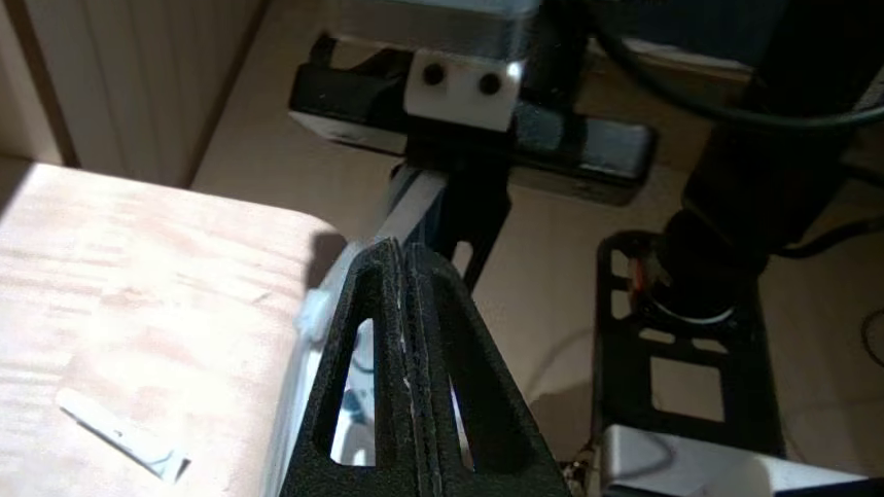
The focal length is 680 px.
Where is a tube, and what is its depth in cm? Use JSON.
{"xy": [120, 433], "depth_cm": 32.8}
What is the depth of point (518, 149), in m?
0.190
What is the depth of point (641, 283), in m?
0.623
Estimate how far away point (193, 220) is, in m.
0.420
